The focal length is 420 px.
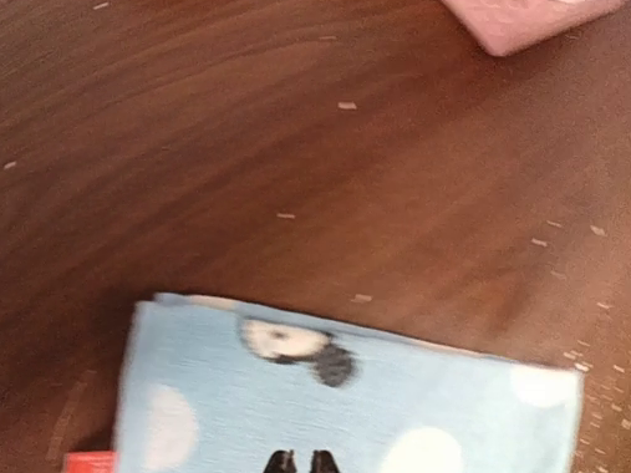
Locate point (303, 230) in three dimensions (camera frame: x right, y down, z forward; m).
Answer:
(-0.006, -0.003, 0.216)

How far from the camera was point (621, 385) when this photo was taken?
0.790ft

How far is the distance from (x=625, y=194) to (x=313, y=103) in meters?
0.266

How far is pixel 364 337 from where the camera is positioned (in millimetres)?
206

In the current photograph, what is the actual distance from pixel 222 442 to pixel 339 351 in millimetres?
72

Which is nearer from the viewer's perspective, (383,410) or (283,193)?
(383,410)

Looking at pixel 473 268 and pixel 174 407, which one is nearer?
pixel 174 407

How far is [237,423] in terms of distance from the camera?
182 mm

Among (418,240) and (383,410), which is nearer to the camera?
(383,410)

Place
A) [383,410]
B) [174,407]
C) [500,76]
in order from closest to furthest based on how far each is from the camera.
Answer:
[174,407], [383,410], [500,76]

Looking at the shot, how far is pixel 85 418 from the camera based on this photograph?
17.0 centimetres

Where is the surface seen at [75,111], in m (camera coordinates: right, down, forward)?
(-0.136, -0.073, 0.205)

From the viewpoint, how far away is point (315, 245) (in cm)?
21.6

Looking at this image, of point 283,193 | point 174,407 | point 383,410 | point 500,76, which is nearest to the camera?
point 174,407

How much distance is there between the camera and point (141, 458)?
0.551ft

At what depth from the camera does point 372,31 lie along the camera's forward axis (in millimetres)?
260

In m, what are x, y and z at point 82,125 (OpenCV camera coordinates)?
(-0.129, -0.064, 0.205)

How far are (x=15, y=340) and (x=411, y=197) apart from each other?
229mm

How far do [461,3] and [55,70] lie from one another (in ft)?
0.933

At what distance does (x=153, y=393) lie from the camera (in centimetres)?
17.8

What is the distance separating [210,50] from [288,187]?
0.100 metres

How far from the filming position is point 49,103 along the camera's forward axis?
0.203 m

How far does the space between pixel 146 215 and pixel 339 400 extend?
0.134 m
